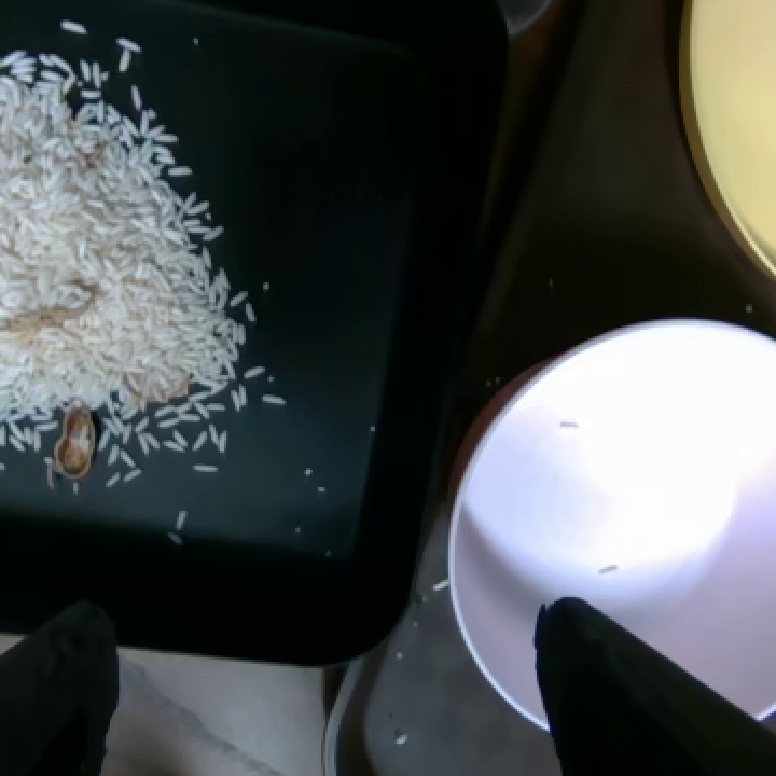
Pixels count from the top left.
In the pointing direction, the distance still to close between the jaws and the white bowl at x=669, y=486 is 12.2 centimeters.
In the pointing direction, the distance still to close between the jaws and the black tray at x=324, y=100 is 15.2 centimeters.
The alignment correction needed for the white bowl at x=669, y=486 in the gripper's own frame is 11.5 centimeters to the right and 5.7 centimeters down.
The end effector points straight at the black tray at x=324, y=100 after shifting 0.1 centimeters to the right and 5.8 centimeters up.
